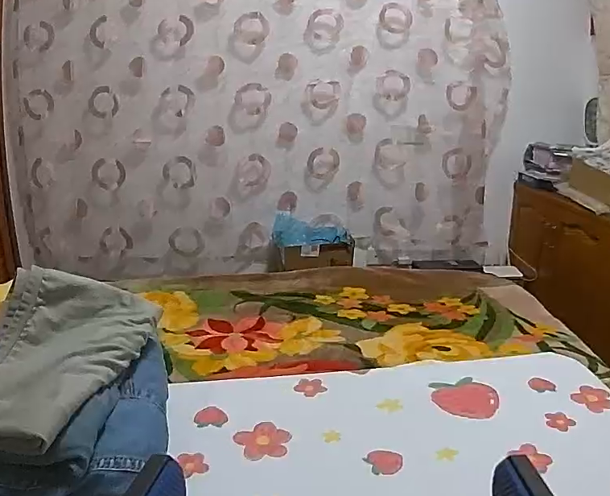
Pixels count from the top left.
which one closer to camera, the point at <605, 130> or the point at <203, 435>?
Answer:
The point at <203, 435>
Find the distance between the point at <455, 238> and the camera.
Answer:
232 centimetres
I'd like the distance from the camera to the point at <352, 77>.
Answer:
211 centimetres
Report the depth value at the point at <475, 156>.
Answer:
225 centimetres
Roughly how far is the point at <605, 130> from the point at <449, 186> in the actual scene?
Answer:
81 centimetres
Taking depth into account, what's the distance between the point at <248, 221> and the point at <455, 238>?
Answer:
97 centimetres
